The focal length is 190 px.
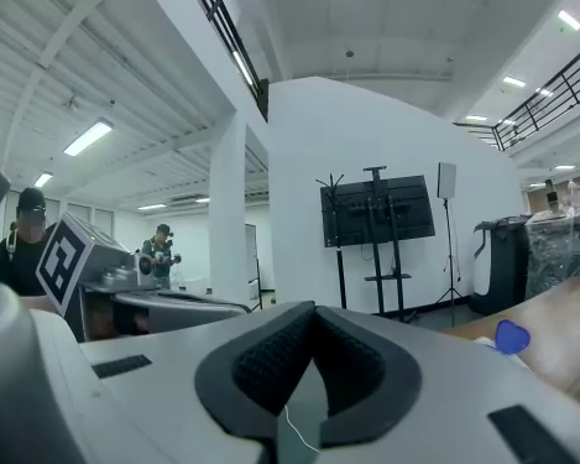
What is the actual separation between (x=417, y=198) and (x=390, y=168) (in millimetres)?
545

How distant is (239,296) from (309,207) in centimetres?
126.3

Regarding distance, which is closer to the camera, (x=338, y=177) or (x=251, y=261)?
(x=338, y=177)

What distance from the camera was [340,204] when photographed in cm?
187.2

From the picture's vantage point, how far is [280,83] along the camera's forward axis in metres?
2.410

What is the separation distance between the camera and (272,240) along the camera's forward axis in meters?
2.346

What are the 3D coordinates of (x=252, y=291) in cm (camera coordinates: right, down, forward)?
(-63.9, 100.8, 316.7)

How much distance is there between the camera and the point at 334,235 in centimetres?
190.2

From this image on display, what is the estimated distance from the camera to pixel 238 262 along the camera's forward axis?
4.979 ft

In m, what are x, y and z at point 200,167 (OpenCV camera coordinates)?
(-1.618, -1.111, 3.136)

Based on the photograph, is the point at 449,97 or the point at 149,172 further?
the point at 449,97

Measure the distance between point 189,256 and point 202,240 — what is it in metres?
0.538

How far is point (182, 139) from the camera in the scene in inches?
83.35

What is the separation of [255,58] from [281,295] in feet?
16.147

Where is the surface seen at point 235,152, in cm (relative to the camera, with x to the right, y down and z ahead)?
(-48.3, -67.0, 152.2)

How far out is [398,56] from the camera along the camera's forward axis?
318.2 cm

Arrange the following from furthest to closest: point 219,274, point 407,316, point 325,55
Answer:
point 325,55 > point 407,316 > point 219,274

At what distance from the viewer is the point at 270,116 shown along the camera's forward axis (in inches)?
95.20

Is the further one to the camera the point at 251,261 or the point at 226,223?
the point at 251,261

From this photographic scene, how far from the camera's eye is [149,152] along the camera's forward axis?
7.464 feet

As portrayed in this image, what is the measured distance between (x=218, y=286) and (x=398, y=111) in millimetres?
2941

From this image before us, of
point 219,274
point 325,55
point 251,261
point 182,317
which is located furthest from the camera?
point 325,55

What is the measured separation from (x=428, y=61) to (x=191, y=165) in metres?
6.514
